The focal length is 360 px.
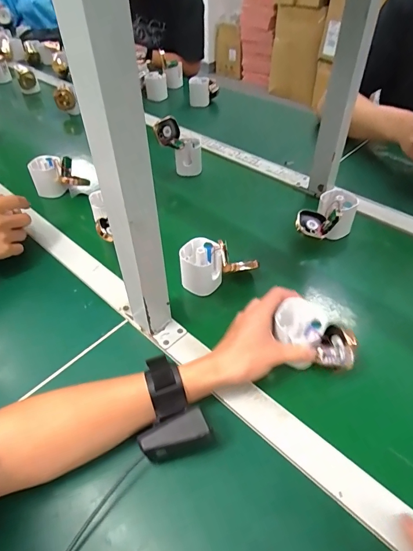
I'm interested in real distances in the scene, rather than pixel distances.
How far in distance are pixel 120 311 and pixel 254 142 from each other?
86.0cm

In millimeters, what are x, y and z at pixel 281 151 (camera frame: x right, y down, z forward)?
(242, -404, 1175)

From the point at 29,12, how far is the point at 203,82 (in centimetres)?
186.4

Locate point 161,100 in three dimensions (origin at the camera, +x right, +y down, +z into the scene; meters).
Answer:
(-0.142, -0.557, 1.144)

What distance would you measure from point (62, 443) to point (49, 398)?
0.044 meters

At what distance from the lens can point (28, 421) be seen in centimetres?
33.6

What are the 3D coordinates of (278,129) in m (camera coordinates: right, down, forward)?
(0.224, -0.456, 1.132)

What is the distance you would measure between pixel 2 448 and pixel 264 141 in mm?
1095

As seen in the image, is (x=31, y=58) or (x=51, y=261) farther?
(x=31, y=58)

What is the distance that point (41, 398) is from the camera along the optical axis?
35.3 centimetres

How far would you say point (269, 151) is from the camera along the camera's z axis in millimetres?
1183

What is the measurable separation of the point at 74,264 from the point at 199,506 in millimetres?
391

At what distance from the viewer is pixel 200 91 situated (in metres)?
1.034

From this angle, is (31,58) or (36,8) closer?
(31,58)

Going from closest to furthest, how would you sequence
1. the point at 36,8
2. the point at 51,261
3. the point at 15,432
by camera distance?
the point at 15,432 → the point at 51,261 → the point at 36,8

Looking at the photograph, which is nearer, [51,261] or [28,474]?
[28,474]

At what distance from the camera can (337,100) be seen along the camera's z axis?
589 mm

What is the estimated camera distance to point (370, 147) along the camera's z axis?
0.873 m

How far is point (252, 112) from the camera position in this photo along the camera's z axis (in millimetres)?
1118

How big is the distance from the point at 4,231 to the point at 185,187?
15.15 inches

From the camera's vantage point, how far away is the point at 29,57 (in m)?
1.431

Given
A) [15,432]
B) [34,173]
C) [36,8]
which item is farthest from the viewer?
[36,8]

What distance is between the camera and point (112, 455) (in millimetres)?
376
